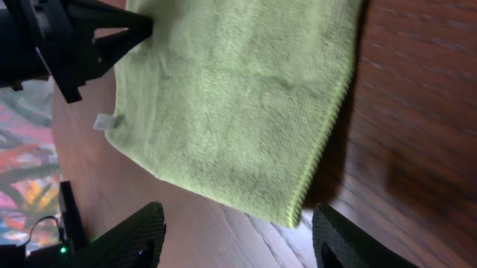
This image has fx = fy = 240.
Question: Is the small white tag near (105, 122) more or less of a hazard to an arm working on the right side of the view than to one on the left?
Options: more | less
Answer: less

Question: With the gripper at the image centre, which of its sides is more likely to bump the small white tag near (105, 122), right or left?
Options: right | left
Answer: left

